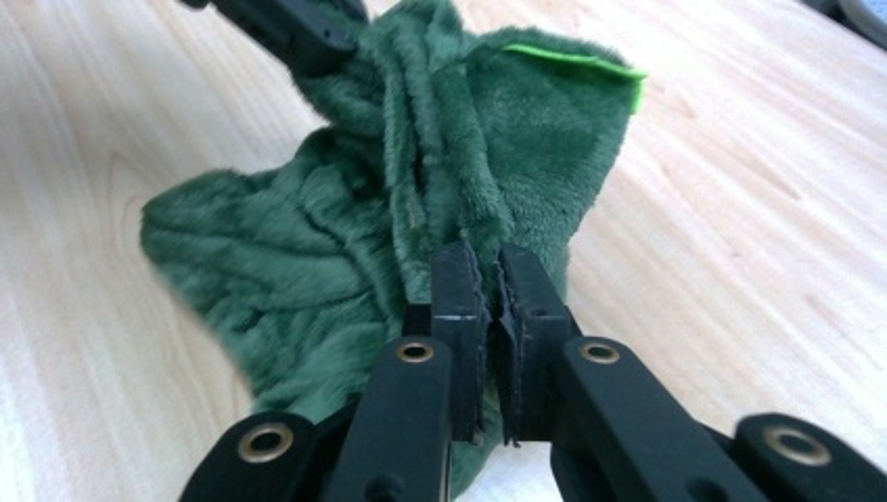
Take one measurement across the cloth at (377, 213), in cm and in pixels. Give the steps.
True size ≈ 16.3 cm
Opposite edges: (213, 330), (605, 51)
Size in the image = sqrt((605 - 213)^2 + (330 - 51)^2) = 481 px
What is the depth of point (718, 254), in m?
0.22
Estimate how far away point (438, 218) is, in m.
0.12
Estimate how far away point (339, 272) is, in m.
0.17
